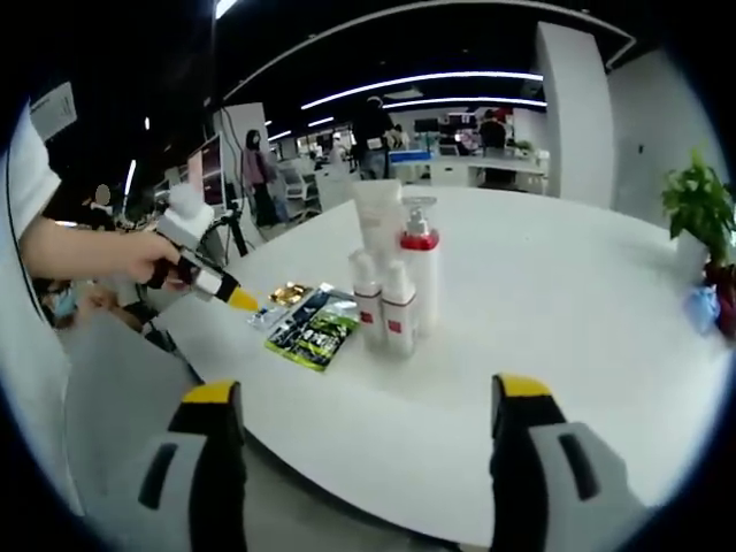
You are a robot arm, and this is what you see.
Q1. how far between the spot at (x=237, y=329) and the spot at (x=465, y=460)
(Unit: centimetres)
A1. Approximately 37.1 cm.

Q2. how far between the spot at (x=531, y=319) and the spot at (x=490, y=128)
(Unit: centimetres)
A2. Approximately 407.9 cm.

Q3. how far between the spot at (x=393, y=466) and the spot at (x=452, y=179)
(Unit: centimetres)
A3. Approximately 241.0 cm.

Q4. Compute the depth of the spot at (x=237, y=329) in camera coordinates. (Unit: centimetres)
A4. Approximately 35.5 cm.

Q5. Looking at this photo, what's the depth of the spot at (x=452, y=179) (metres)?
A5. Approximately 2.140 m.

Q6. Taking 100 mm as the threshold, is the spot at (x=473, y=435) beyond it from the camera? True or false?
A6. True.

